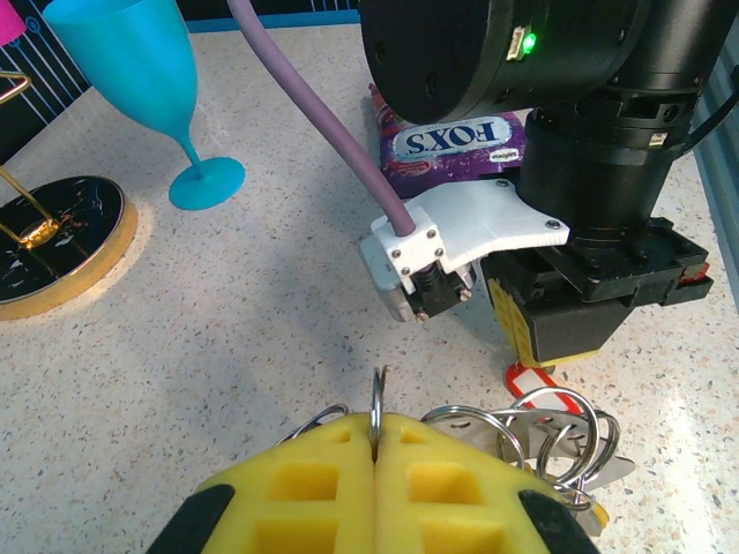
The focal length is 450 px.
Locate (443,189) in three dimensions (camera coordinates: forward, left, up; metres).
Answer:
(0.205, -0.034, 0.039)

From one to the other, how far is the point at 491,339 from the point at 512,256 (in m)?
0.093

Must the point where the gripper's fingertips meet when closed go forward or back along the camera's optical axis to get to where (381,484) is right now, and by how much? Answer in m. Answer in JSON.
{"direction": "back", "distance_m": 0.028}

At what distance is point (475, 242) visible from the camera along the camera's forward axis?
17.2 centimetres

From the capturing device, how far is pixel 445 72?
4.53 inches

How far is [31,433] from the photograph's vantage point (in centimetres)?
29.0

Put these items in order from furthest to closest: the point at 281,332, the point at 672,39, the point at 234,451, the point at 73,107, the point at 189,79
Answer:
1. the point at 73,107
2. the point at 189,79
3. the point at 281,332
4. the point at 234,451
5. the point at 672,39

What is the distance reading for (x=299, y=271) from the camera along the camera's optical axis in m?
0.341

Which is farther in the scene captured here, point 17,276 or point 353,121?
point 353,121

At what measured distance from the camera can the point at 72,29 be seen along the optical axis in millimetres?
279

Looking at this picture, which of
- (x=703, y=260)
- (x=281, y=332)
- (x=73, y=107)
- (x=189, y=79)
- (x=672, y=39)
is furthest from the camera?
(x=73, y=107)

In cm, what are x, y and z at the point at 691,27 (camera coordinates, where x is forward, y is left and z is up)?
(13.6, -9.8, 7.6)

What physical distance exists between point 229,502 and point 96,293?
0.361 m

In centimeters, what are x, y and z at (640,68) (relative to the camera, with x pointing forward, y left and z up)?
(14.4, -8.8, 6.7)

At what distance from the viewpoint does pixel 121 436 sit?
279mm

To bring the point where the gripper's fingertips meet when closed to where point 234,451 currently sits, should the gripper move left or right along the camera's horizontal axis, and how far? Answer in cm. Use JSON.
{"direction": "left", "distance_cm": 8.0}

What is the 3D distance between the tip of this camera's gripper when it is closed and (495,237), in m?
0.104

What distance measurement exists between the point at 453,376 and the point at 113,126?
0.500m

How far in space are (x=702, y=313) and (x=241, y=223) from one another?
0.338 m

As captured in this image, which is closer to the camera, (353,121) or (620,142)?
(620,142)

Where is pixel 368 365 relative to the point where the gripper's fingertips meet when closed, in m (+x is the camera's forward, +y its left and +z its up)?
(0.190, 0.002, -0.022)

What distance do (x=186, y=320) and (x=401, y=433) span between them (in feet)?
0.932

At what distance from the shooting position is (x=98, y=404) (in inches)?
11.64

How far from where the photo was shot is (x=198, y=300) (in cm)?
33.9

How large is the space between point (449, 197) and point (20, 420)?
315mm

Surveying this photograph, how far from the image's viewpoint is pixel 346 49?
55.9 cm

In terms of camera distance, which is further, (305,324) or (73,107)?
(73,107)
